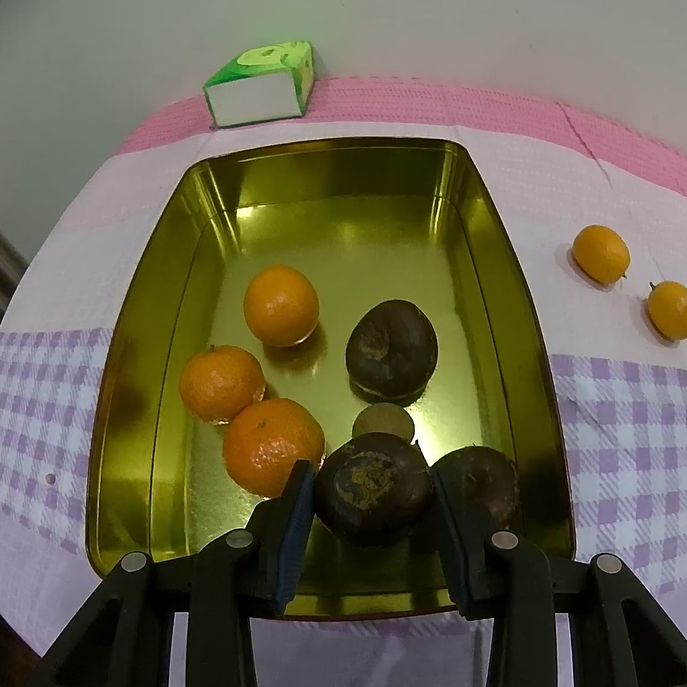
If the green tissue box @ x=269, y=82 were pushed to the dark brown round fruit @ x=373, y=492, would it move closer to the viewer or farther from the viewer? closer
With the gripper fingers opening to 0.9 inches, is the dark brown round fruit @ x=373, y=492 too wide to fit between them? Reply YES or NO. YES
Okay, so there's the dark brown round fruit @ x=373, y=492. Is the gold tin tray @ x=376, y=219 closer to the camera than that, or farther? farther
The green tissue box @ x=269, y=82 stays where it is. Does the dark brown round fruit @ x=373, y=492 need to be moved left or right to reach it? left
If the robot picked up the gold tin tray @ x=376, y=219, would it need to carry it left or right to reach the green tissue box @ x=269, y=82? left
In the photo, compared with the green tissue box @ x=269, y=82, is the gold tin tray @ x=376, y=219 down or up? down
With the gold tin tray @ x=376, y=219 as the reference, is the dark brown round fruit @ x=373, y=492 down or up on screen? down
